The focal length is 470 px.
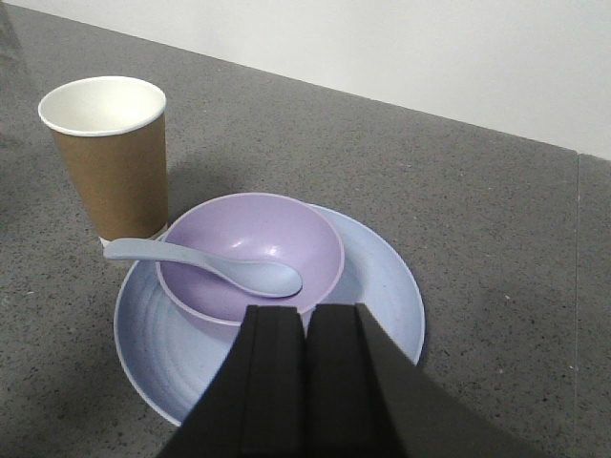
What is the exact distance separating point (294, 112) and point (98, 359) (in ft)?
1.35

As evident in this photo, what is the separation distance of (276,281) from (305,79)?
1.363ft

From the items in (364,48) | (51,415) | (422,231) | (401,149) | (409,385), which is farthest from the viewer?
(364,48)

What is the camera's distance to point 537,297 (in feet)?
1.35

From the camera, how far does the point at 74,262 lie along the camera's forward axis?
1.328 ft

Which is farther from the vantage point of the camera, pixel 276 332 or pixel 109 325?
pixel 109 325

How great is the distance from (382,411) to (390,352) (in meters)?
0.02

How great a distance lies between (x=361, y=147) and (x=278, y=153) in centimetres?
10.4

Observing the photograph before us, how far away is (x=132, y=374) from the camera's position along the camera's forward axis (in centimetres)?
29.9

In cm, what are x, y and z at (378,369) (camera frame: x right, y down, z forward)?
(1.3, 2.8, 8.6)

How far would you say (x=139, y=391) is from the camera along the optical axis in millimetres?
290

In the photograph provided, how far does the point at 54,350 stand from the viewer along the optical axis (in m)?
0.34

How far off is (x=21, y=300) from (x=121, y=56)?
48.3cm

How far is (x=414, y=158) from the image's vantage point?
57.1 centimetres

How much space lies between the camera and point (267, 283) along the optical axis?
1.279ft

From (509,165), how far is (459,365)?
0.31m

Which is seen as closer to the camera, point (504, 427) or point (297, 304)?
point (504, 427)

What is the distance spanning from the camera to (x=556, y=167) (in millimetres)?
576

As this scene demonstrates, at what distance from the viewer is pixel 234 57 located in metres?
0.75

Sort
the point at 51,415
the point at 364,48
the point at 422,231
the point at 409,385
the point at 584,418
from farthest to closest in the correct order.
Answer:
the point at 364,48 → the point at 422,231 → the point at 584,418 → the point at 51,415 → the point at 409,385

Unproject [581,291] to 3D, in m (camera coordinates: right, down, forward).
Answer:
(0.245, 0.068, 0.422)

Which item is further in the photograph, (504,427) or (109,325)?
(109,325)

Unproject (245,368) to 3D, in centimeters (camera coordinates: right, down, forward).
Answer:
(-1.1, 2.9, 8.7)
